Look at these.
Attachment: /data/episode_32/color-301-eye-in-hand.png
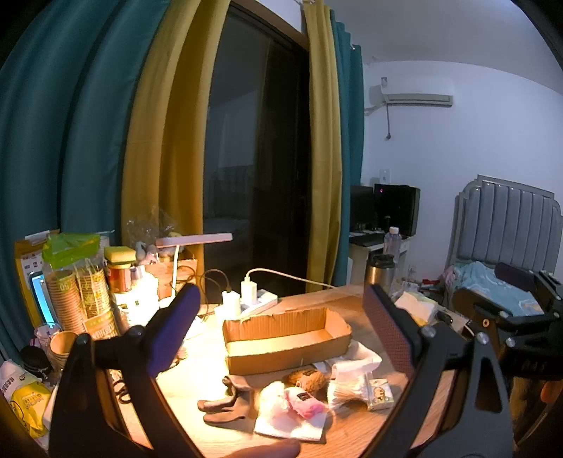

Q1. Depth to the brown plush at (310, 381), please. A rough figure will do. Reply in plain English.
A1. The range from the camera to the brown plush at (310, 381) is 303 mm.

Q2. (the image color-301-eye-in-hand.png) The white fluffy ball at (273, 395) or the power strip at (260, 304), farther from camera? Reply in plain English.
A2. Of the white fluffy ball at (273, 395) and the power strip at (260, 304), the more remote from the camera is the power strip.

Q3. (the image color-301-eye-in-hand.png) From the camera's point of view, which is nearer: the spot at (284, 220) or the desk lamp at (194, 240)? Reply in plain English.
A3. In the depth comparison of the spot at (284, 220) and the desk lamp at (194, 240), the closer one is the desk lamp at (194, 240).

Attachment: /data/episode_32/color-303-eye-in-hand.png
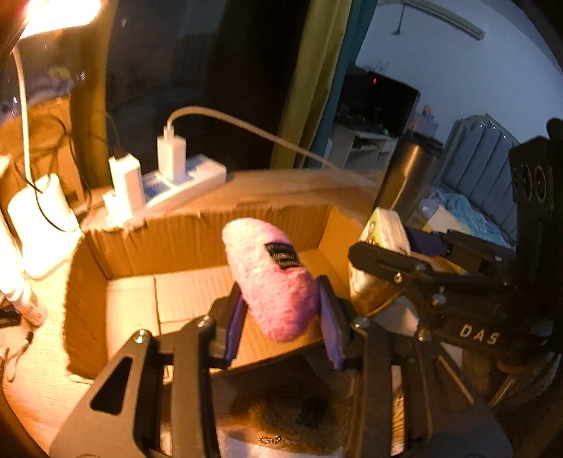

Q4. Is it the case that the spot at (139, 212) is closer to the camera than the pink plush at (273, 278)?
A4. no

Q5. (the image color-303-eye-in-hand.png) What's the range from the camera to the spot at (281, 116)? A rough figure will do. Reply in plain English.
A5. The spot at (281, 116) has a depth from the camera of 782 mm.

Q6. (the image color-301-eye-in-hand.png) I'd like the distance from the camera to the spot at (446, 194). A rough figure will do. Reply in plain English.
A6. Relative to the camera, the spot at (446, 194) sits at a depth of 1658 mm.

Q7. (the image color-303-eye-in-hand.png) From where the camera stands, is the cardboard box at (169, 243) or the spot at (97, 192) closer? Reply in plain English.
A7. Of the cardboard box at (169, 243) and the spot at (97, 192), the one in front from the camera's view is the cardboard box at (169, 243).

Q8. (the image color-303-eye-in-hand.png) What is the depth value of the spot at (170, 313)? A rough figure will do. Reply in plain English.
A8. The spot at (170, 313) is at a depth of 166 mm.

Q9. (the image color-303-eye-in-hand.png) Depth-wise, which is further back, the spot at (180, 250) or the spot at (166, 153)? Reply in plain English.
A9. Depth comparison of the spot at (180, 250) and the spot at (166, 153): the farther is the spot at (166, 153).

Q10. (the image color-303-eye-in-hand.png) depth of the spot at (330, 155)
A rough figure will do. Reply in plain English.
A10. The spot at (330, 155) has a depth from the camera of 1120 mm.

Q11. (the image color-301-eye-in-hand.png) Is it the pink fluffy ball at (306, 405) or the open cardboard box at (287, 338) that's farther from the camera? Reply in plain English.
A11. Of the pink fluffy ball at (306, 405) and the open cardboard box at (287, 338), the one sitting further away is the open cardboard box.

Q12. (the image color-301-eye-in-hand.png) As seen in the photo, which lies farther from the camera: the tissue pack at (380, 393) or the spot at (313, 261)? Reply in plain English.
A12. In terms of distance to the camera, between the tissue pack at (380, 393) and the spot at (313, 261) the larger belongs to the spot at (313, 261).

